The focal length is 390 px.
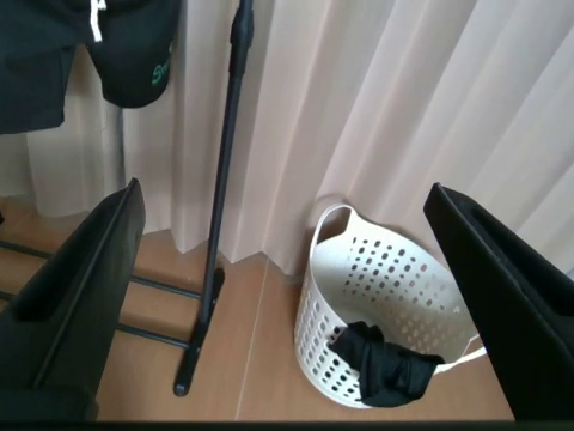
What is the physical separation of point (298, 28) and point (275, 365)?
2.875 feet

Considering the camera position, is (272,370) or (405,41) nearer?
(405,41)

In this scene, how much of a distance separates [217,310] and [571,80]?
1.05 meters

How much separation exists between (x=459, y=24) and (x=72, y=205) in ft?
4.03

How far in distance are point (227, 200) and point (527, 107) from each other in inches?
31.16

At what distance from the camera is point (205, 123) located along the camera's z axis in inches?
40.10

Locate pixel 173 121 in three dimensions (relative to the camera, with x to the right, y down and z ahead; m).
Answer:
(-0.308, -0.256, 1.035)

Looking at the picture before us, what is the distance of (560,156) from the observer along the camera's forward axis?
978 millimetres

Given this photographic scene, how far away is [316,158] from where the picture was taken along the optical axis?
41.66 inches

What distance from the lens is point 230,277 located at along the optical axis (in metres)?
1.29

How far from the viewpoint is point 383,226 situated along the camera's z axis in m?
1.12

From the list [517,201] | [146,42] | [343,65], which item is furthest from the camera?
[517,201]

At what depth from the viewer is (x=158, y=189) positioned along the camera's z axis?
118.9 centimetres

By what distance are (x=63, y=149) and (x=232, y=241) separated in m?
0.59

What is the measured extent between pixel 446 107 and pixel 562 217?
49.7cm

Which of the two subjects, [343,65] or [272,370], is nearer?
[343,65]

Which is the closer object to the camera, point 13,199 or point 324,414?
point 324,414

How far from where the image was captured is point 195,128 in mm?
1005

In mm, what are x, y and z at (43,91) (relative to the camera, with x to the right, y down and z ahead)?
(-402, -205, 607)

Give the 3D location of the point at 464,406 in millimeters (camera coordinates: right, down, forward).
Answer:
(511, 552, 1150)

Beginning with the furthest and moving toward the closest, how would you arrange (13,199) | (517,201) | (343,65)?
(13,199), (517,201), (343,65)

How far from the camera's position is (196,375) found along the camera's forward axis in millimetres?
1022

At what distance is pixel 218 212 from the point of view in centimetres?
82.8
